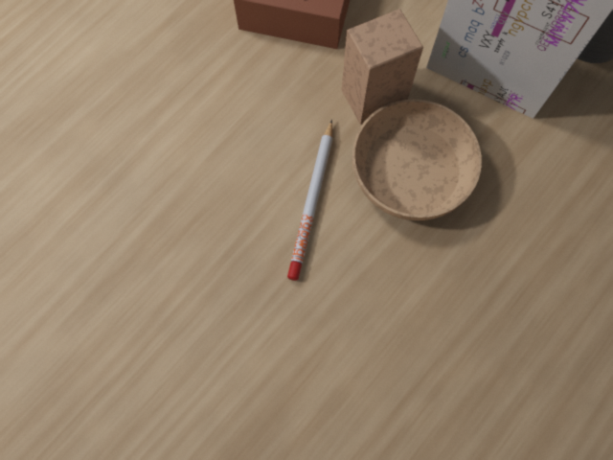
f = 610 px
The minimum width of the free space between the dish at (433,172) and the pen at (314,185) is 19 mm.
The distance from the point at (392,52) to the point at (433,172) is 91 mm.
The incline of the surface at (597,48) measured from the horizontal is 84°.
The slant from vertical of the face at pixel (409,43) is 90°.
